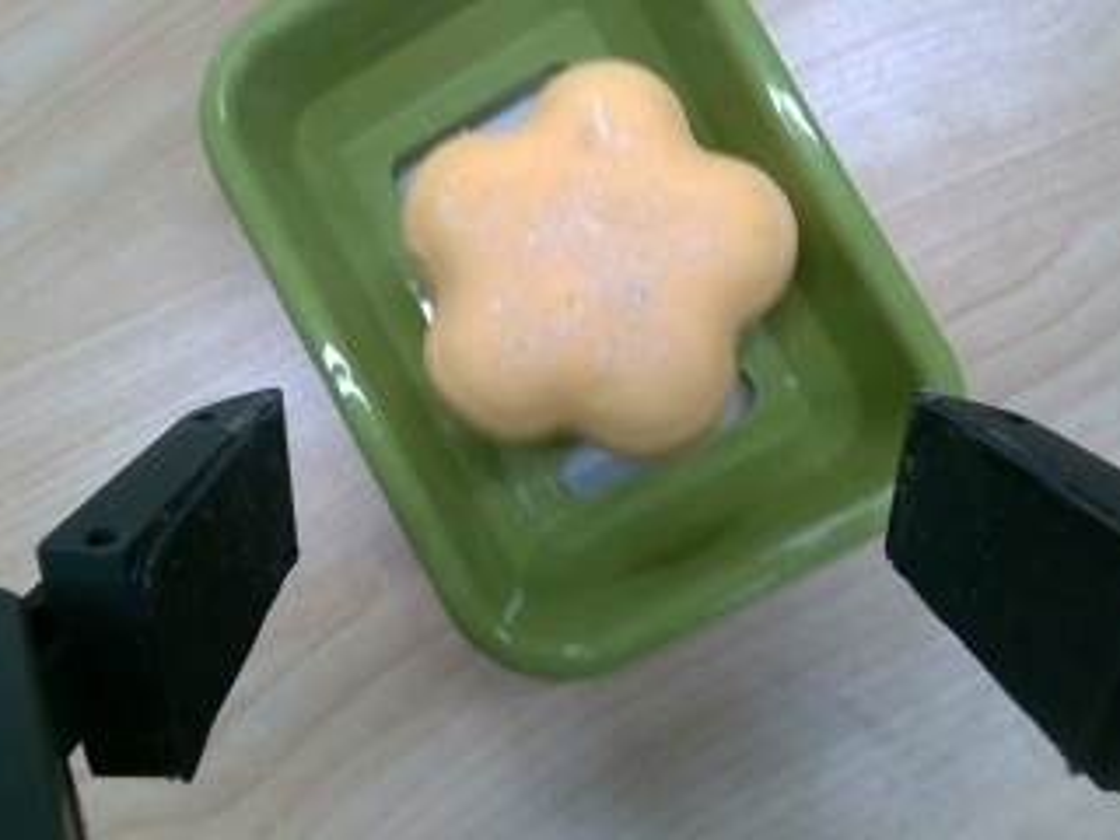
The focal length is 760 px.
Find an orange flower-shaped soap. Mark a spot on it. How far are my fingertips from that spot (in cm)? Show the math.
Where the fingertips would meet: at (583, 463), depth ≈ 11.2 cm
Orange flower-shaped soap: at (600, 236), depth ≈ 12.7 cm
Forward = object depth - fingertip depth = 12.7 - 11.2 = 1.5 cm
Right of the fingertips ≈ 0.4 cm
Down from the fingertips ≈ -3.7 cm
Total distance = √(forward² + right² + down²) = √(1.5² + 0.4² + (-3.7)²) = 4.0 cm
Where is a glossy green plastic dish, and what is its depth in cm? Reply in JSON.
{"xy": [572, 579], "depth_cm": 14.7}
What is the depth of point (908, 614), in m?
0.15
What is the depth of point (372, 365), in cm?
13.8
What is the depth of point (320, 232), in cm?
14.6
